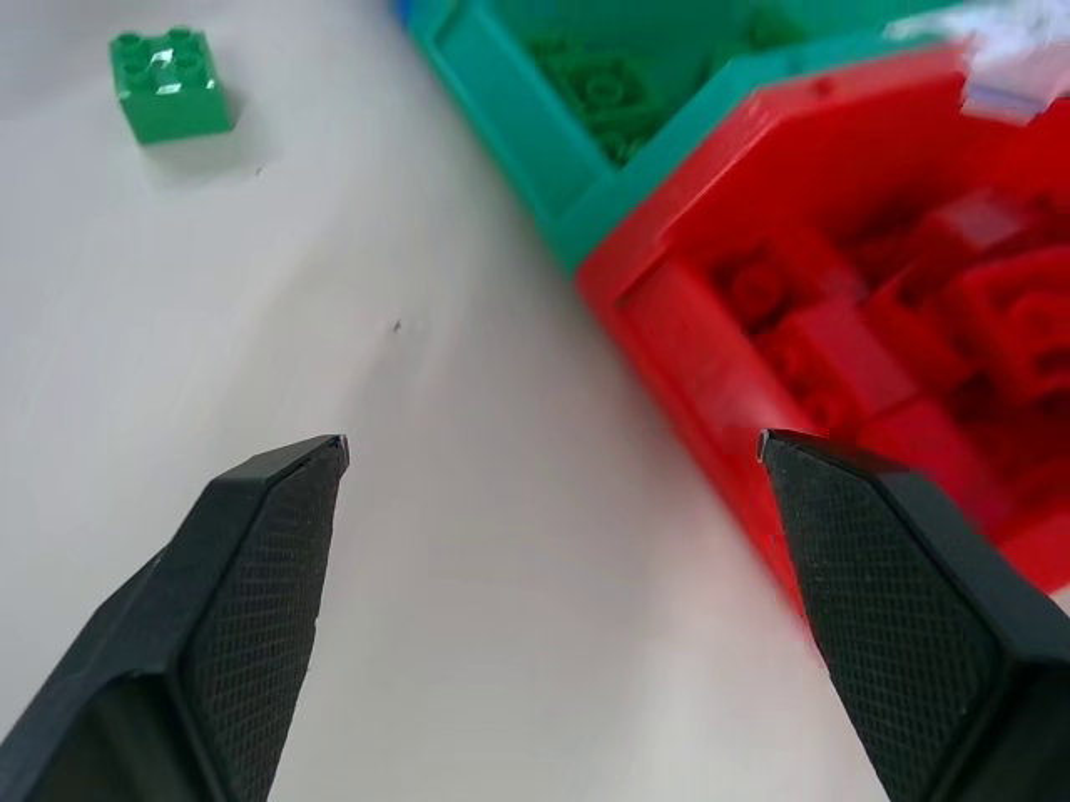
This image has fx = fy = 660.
Edge to edge, the green block @ [169, 87] spans 3.1 centimetres.
